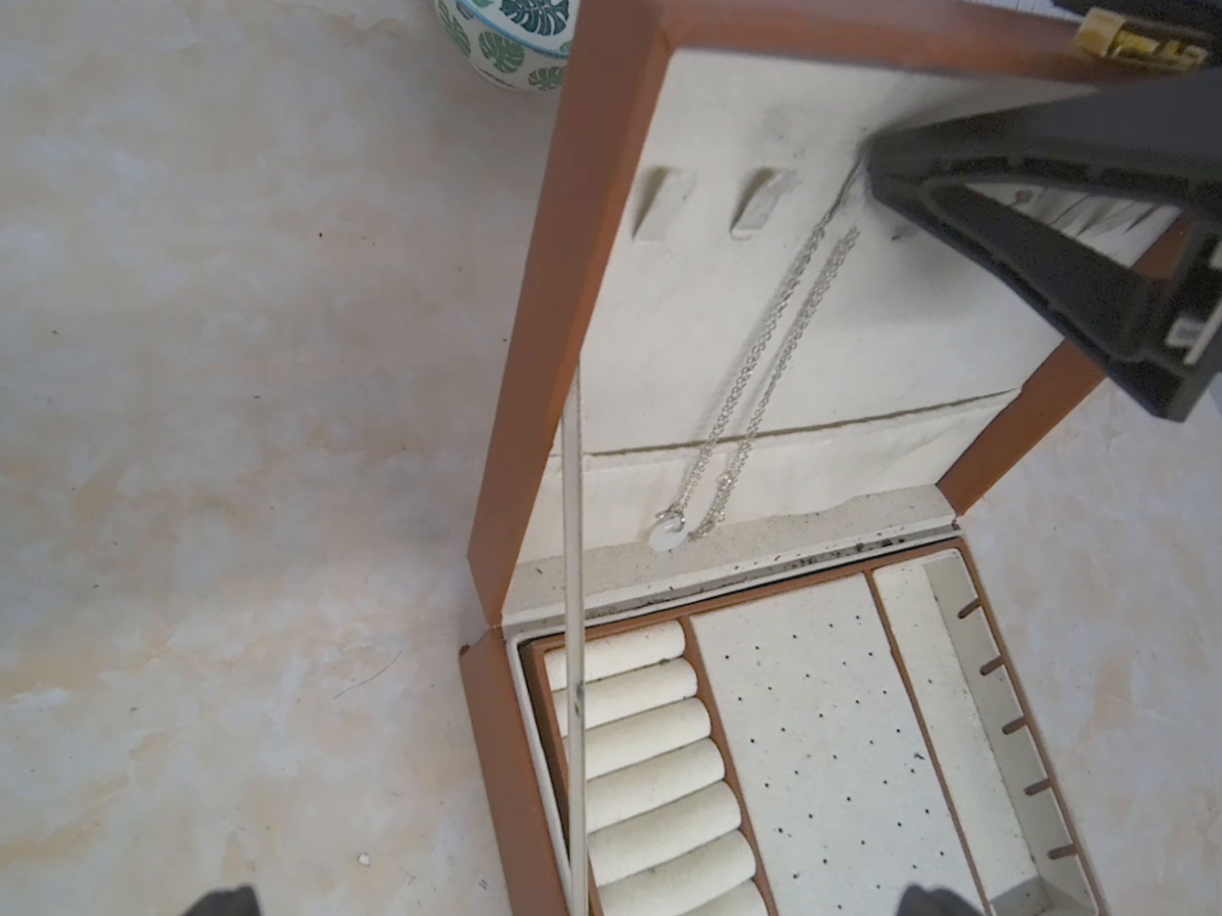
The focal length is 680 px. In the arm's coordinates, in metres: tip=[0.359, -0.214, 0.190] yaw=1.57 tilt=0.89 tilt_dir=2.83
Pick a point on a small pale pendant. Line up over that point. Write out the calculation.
Small pale pendant: pixel (668, 533)
Going straight down, the gripper lands at: (387, 838)
Offset right in the image ≈ 0.080 m
Offset up in the image ≈ 0.095 m
Image right, in the arm's axes = (cos(yaw), sin(yaw)) = (cos(1.57), sin(1.57)) = (0.001, 1.000)
Image up, in the arm's axes = (-sin(yaw), cos(yaw)) = (-1.000, 0.001)
Move = offset right * image right + offset up * image up = 0.080 * (0.001, 1.000) + 0.095 * (-1.000, 0.001) = (-0.095, 0.080) m
New position = tip + move = (0.359, -0.214) + (-0.095, 0.080) = (0.264, -0.134) m
Length of the move = sqrt((-0.095)^2 + 0.080^2) = 0.124 m
Lined up to begin with (within 0.02 m)? 0.124 >= 0.02, so no
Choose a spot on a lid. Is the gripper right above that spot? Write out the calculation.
Lid: pixel (742, 70)
Going straight down, the gripper lands at: (387, 838)
Offset right in the image ≈ 0.016 m
Offset up in the image ≈ 0.112 m
Image right, in the arm's axes = (cos(yaw), sin(yaw)) = (cos(1.57), sin(1.57)) = (0.001, 1.000)
Image up, in the arm's axes = (-sin(yaw), cos(yaw)) = (-1.000, 0.001)
Move = offset right * image right + offset up * image up = 0.016 * (0.001, 1.000) + 0.112 * (-1.000, 0.001) = (-0.112, 0.016) m
New position = tip + move = (0.359, -0.214) + (-0.112, 0.016) = (0.247, -0.198) m
Length of the move = sqrt((-0.112)^2 + 0.016^2) = 0.113 m
Lined up (within 0.02 m)? 0.113 >= 0.02, so no
